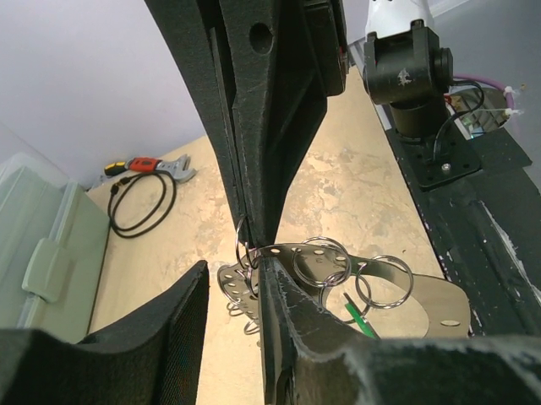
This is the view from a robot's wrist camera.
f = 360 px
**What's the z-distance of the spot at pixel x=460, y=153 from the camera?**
roughly 43.8 centimetres

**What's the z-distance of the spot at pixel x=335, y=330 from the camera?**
roughly 8.1 centimetres

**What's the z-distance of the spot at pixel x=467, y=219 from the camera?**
roughly 39.4 centimetres

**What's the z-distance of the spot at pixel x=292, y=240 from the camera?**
roughly 49.1 centimetres

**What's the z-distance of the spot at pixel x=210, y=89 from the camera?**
roughly 13.1 centimetres

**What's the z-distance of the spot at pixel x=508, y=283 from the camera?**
roughly 33.8 centimetres

